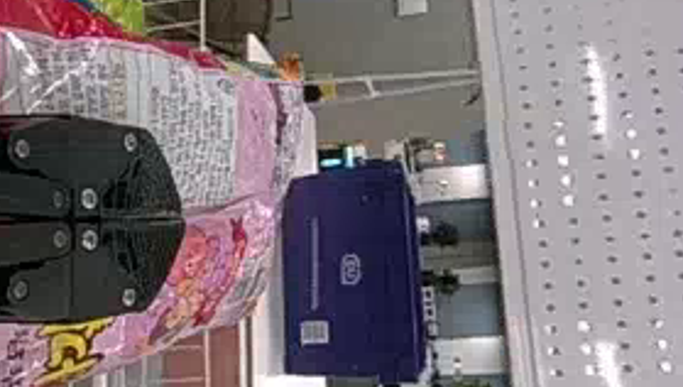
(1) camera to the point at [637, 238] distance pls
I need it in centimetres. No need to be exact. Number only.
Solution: 39
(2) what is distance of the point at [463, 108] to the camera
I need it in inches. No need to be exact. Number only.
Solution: 97
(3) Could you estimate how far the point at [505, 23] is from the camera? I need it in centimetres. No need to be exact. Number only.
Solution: 44
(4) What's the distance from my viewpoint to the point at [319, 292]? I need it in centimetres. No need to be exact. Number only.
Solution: 130
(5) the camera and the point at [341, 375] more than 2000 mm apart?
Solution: no
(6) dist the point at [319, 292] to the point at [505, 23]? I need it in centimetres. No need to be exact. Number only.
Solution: 96
